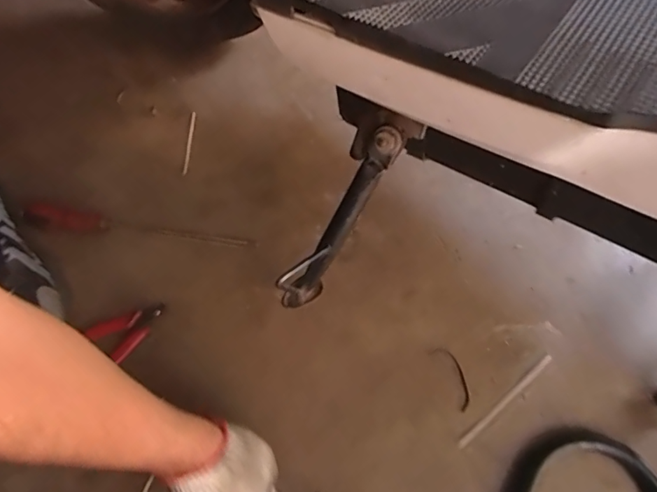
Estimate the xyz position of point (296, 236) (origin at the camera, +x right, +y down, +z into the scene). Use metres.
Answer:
(-0.042, -0.012, 0.628)

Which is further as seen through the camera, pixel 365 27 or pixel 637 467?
pixel 637 467

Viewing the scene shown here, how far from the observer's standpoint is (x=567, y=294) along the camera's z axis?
0.592 m

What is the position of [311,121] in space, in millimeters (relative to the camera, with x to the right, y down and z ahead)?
(-26, -184, 702)

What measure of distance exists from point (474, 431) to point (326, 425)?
0.164 meters

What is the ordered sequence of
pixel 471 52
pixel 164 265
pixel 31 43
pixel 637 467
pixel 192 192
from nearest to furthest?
pixel 471 52
pixel 637 467
pixel 164 265
pixel 192 192
pixel 31 43

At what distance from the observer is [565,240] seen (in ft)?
2.026

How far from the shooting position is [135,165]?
698 millimetres

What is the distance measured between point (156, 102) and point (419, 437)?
1.965ft

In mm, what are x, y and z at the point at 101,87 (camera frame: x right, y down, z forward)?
(-352, -246, 741)

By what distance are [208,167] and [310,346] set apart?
0.311 metres

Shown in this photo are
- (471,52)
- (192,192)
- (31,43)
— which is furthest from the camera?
(31,43)

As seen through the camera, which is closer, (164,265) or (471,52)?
(471,52)

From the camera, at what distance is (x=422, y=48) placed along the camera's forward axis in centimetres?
29.4

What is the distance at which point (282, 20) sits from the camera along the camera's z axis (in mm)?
355

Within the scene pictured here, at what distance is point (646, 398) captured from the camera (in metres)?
0.540

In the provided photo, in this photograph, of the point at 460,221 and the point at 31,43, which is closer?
the point at 460,221

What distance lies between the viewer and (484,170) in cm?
45.8

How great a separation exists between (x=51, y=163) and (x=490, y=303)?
0.632 m

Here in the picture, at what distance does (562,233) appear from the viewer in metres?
0.620

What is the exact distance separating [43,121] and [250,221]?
36.1cm

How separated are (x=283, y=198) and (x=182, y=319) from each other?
0.205 meters

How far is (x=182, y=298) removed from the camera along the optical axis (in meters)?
0.602
